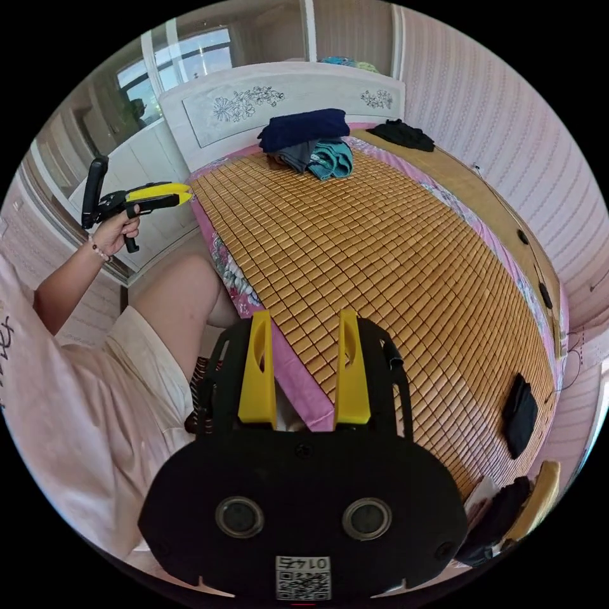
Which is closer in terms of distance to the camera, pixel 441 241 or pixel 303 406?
pixel 303 406

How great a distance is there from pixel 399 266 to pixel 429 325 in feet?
0.629

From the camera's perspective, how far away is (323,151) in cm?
55.1

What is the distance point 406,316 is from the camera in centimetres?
41.7

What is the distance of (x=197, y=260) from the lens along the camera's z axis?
0.463 metres

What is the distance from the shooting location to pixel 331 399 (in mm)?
352

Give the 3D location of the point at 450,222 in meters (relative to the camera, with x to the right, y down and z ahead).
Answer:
(0.613, -0.383, 0.548)

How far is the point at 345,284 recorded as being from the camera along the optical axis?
0.449 metres

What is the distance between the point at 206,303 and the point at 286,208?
0.409 metres

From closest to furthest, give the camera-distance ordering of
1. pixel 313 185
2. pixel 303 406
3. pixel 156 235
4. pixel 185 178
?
1. pixel 303 406
2. pixel 313 185
3. pixel 185 178
4. pixel 156 235

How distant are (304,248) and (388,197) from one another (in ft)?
1.465

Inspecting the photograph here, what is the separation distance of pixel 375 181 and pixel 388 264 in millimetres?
466

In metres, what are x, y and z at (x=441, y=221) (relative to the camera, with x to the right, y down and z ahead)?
(0.560, -0.377, 0.548)

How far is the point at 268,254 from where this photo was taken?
489 mm

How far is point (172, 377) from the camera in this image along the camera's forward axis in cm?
30.0

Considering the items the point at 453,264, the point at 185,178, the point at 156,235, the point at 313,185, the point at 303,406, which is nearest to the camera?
the point at 303,406

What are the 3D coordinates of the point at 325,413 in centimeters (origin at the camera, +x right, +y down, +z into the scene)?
(4.2, 22.2, 35.4)

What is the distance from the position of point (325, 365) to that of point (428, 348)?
269 millimetres

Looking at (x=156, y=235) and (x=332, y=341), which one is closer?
(x=332, y=341)

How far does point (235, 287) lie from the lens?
1.574 ft

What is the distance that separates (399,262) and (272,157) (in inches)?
29.97

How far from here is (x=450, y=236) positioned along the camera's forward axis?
0.515 metres
